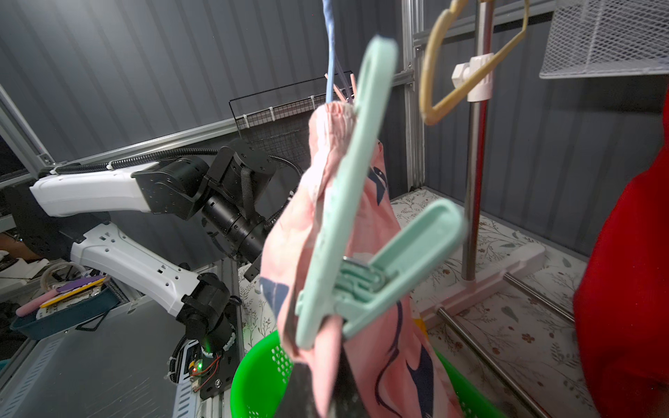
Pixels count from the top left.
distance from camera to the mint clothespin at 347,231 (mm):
62
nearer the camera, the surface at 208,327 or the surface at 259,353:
surface at 259,353
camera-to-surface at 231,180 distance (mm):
299
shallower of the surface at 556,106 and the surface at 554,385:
surface at 554,385
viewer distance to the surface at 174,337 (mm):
560
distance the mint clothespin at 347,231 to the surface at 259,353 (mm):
392
